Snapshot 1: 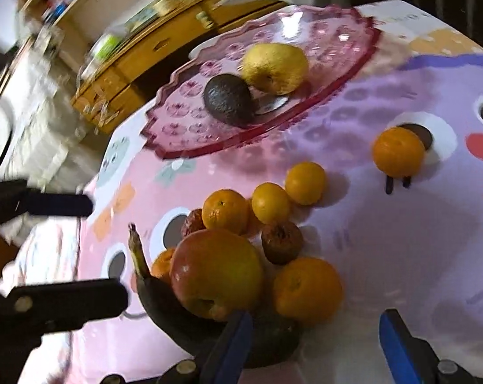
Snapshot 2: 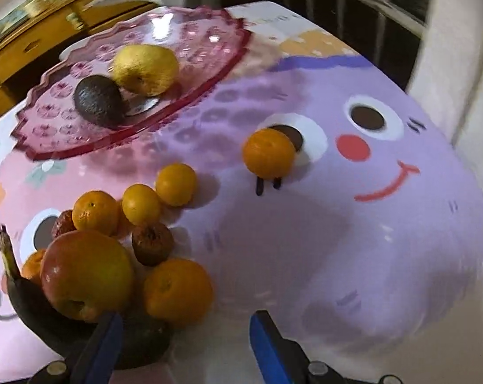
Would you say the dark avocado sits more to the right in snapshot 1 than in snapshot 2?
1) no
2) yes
2
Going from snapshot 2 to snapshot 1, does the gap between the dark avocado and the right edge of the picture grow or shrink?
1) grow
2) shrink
2
